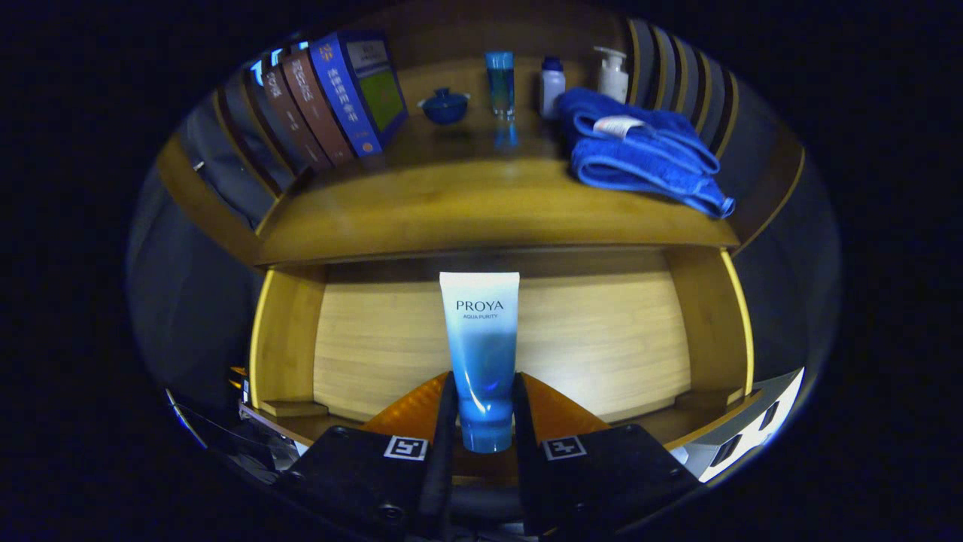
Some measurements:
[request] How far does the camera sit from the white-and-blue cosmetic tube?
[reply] Its depth is about 0.121 m.
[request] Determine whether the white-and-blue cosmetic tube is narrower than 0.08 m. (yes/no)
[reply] yes
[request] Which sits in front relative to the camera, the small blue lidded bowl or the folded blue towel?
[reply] The folded blue towel, it seems.
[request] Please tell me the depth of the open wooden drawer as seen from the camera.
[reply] About 0.213 m from the camera.
